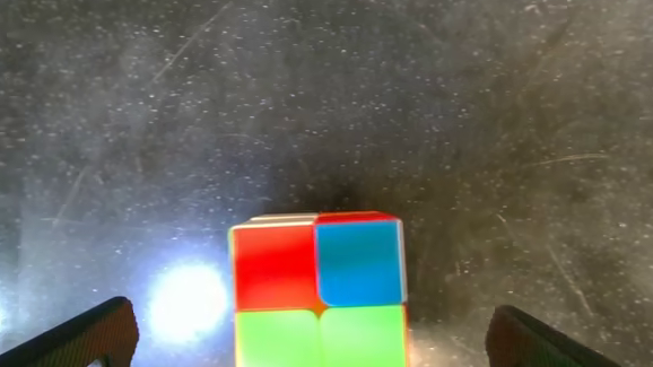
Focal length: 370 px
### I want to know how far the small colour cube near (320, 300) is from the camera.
Somewhere near 4.1 inches.

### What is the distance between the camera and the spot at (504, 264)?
The spot at (504, 264) sits about 6.0 inches away.

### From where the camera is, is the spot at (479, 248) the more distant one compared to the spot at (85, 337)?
Yes.

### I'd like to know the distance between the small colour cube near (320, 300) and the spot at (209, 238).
Roughly 2.8 inches.

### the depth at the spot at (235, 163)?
That's 6.2 inches.

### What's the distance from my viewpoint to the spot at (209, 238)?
Depth: 6.1 inches.

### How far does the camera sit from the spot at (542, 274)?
Looks like 6.0 inches.

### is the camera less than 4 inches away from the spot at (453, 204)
No.

